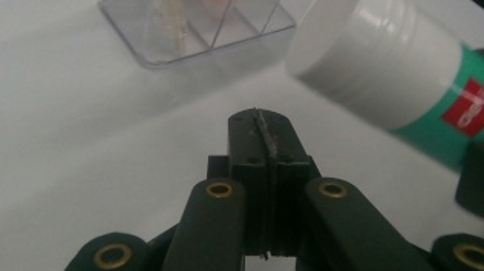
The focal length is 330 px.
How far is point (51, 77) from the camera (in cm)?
15.4
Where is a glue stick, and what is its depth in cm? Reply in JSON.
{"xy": [374, 55], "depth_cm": 6.7}
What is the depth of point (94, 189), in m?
0.131
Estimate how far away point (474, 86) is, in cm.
6.8
